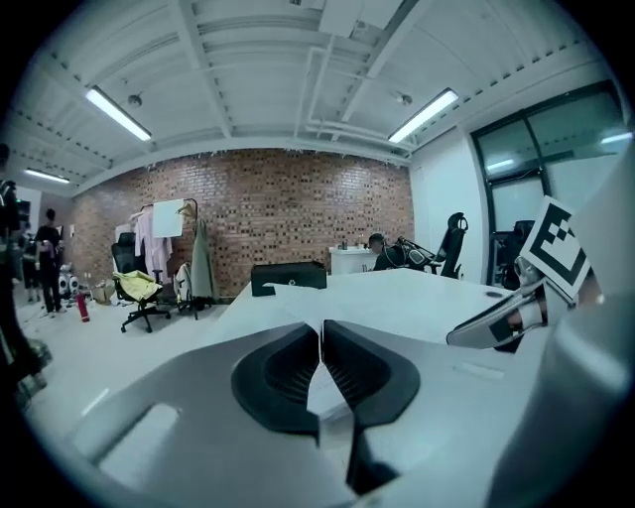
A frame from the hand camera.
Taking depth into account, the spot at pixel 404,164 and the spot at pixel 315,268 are 3.21 meters apart.
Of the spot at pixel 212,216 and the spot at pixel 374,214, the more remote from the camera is the spot at pixel 374,214.
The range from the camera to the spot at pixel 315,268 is 0.49 meters.
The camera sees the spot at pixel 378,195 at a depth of 2.49 meters.
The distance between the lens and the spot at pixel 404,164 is 2.53 meters.
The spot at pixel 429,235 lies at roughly 2.38 meters from the camera.
